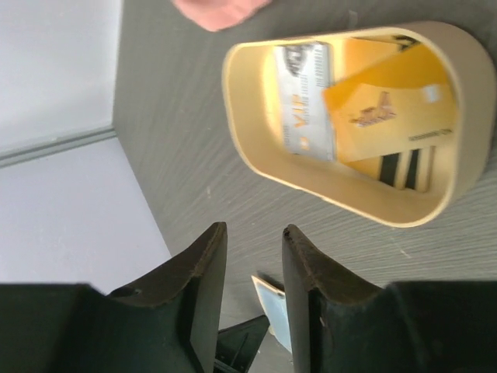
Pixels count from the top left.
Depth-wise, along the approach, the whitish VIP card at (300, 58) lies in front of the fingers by 148 millimeters.
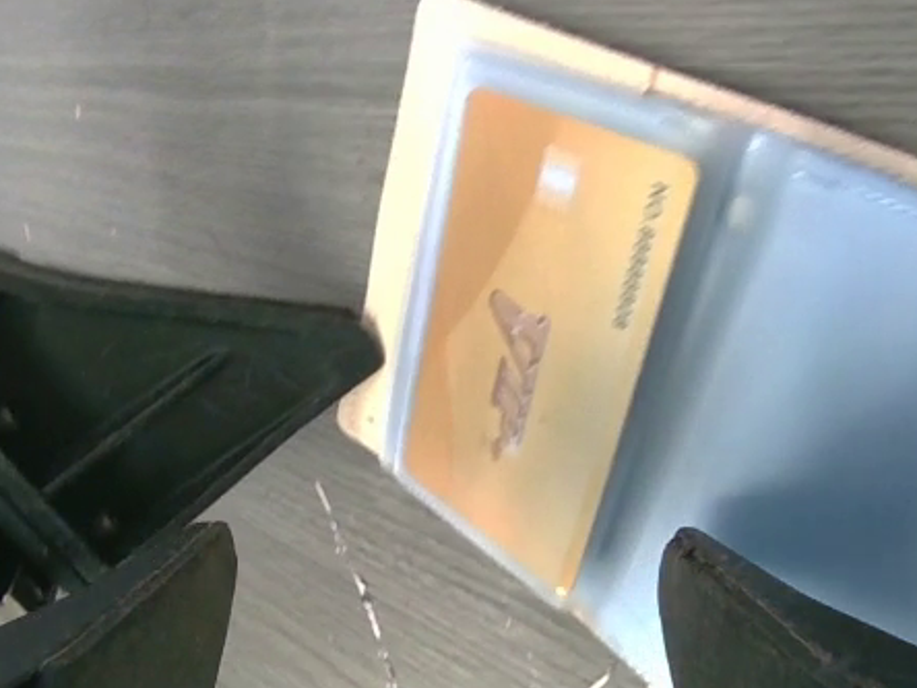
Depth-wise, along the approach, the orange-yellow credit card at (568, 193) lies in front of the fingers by 53 millimeters.
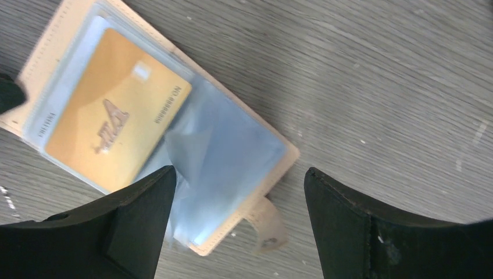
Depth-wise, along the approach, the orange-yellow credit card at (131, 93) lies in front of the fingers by 30 millimeters.
